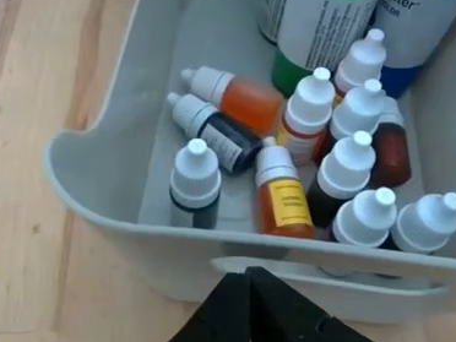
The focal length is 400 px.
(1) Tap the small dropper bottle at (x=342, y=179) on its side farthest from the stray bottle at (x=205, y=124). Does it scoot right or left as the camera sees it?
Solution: Left.
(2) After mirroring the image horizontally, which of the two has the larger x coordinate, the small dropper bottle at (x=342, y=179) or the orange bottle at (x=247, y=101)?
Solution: The orange bottle.
